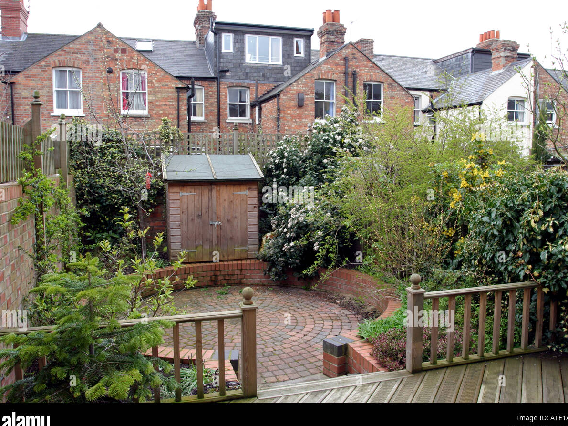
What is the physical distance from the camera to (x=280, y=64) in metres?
21.6

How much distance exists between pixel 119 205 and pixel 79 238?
195 centimetres

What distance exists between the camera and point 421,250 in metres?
6.33

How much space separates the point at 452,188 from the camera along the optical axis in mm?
6524

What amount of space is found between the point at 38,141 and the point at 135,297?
85.4 inches

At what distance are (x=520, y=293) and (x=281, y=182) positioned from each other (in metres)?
6.97

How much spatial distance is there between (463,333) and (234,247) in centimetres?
594

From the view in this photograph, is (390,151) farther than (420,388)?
Yes

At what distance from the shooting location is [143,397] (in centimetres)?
287

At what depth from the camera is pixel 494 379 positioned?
387 cm

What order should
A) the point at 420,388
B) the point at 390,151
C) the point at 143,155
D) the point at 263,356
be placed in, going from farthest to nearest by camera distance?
the point at 143,155 → the point at 390,151 → the point at 263,356 → the point at 420,388

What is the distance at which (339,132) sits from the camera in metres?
11.3

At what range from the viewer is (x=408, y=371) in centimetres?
403

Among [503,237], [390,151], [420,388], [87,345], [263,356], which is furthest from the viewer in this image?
[390,151]

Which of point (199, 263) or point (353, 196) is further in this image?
point (199, 263)

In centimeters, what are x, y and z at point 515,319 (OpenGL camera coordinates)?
(249, -114, -472)

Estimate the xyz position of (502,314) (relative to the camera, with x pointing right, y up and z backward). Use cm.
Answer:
(243, -113, -489)

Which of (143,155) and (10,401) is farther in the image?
(143,155)

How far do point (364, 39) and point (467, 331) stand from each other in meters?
19.3

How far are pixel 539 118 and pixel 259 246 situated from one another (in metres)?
5.91

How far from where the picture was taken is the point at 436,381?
12.6 ft

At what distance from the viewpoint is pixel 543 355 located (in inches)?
172

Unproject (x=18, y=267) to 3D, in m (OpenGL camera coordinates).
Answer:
(-2.65, -0.55, -4.43)
